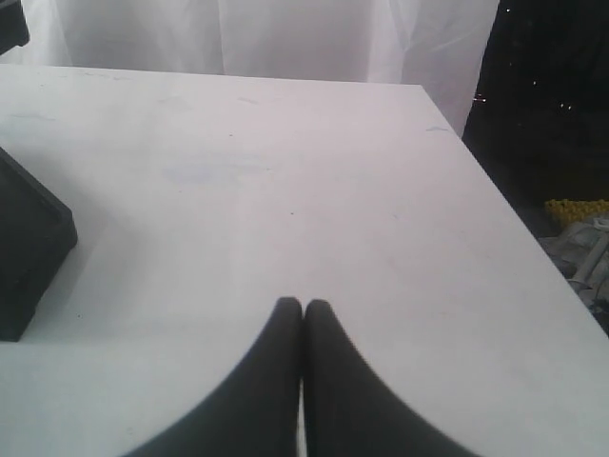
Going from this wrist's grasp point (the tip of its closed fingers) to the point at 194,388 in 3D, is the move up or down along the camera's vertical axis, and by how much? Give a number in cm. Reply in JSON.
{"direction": "down", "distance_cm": 7.0}

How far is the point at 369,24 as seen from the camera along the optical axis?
68.0 cm

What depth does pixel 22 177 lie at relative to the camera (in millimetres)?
369

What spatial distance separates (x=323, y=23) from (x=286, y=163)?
0.301 meters

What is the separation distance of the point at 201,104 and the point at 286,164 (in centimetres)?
17.4

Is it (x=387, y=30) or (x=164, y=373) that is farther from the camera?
(x=387, y=30)

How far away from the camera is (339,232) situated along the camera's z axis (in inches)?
15.43

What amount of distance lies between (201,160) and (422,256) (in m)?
0.239

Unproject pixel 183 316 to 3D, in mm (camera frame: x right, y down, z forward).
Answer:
(-80, 72, 315)

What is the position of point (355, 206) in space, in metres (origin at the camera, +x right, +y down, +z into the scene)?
(0.047, -0.003, 0.422)

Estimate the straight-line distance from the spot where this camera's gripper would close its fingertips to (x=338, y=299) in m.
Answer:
0.216

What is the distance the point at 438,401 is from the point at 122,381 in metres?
0.183

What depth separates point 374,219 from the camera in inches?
16.08

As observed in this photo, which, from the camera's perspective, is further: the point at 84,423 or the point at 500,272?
the point at 500,272

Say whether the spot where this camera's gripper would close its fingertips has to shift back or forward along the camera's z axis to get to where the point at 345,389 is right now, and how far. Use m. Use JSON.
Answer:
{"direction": "back", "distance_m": 0.045}

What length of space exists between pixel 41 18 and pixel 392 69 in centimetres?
51.0

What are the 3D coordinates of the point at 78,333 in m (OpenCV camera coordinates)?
(-0.142, 0.079, 0.300)

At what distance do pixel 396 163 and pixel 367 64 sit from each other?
0.286 m

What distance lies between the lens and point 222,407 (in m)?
0.071

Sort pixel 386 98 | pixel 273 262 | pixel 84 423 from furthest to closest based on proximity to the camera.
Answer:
pixel 386 98
pixel 273 262
pixel 84 423

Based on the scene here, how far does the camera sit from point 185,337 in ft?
0.991

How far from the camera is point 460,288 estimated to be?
1.139 ft

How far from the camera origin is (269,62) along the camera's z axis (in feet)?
2.323

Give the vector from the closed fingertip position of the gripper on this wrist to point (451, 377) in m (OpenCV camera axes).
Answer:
(0.088, 0.069, 0.167)

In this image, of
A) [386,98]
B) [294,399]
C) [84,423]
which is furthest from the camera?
[386,98]

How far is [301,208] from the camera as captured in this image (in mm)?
416

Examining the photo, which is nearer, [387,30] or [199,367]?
[199,367]
